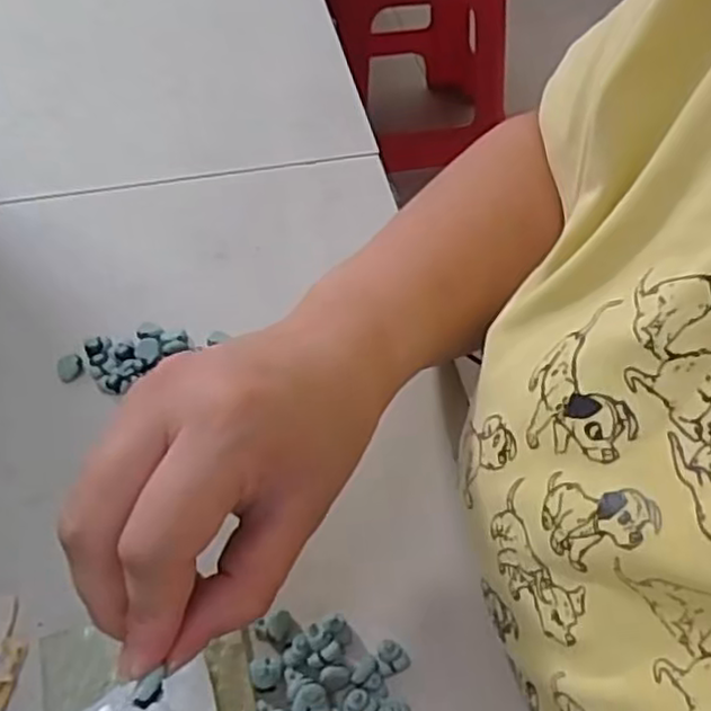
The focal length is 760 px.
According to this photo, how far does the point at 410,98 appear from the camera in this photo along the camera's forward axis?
6.002ft

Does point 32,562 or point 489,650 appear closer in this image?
point 489,650

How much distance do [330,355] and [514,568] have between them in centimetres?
8.9

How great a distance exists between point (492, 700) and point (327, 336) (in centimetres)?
15.1

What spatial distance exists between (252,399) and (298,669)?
0.435 feet

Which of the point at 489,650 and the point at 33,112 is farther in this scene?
the point at 33,112

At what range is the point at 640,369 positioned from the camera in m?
0.21

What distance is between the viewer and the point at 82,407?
37.5cm

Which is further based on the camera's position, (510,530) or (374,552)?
(374,552)

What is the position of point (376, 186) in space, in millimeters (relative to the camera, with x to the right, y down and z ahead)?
(15, -104, 464)

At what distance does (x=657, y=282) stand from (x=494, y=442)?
0.08m

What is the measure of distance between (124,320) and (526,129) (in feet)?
0.73

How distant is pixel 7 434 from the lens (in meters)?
0.37

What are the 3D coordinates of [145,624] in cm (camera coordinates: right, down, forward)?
(-5.3, 7.0, 20.9)

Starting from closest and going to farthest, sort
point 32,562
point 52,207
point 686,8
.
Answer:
point 686,8
point 32,562
point 52,207

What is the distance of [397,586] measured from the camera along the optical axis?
313 mm

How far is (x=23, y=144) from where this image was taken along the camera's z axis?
48.8 centimetres

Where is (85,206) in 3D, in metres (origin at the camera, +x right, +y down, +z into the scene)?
(-0.151, -0.086, 0.454)

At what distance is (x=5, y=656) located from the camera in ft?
0.98

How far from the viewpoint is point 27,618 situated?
0.31 m

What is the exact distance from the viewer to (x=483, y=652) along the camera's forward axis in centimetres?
29.7

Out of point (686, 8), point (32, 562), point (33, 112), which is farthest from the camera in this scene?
point (33, 112)

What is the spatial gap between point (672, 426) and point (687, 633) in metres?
0.05
